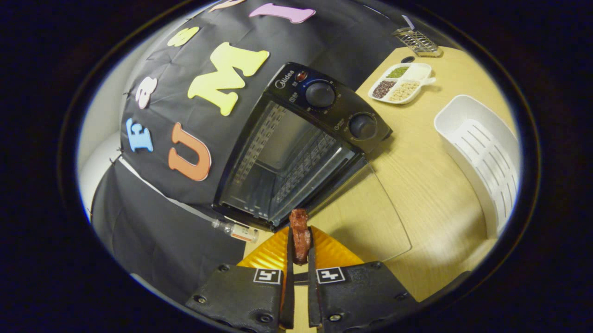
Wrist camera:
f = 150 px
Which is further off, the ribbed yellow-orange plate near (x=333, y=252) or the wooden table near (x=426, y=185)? The wooden table
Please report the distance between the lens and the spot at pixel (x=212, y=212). 34 inches
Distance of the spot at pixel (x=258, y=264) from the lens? 3 inches
